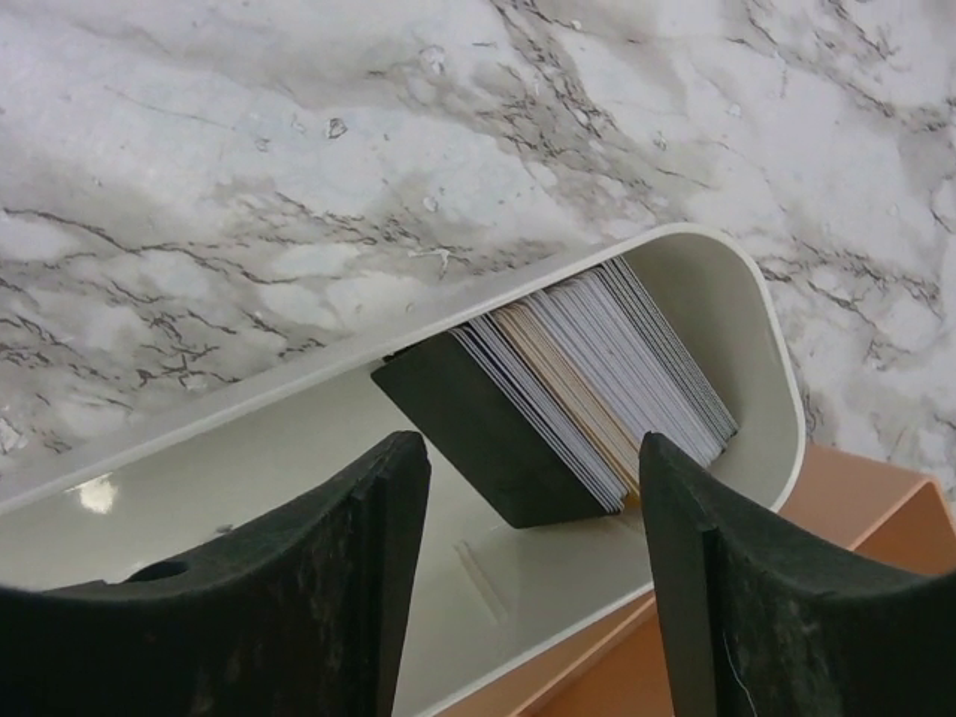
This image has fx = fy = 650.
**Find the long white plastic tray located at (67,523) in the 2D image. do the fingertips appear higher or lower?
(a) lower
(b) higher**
b

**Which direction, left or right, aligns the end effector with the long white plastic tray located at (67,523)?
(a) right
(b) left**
b

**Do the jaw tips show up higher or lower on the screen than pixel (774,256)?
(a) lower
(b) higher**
a

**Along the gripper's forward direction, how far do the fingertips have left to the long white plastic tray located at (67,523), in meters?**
0.013 m.

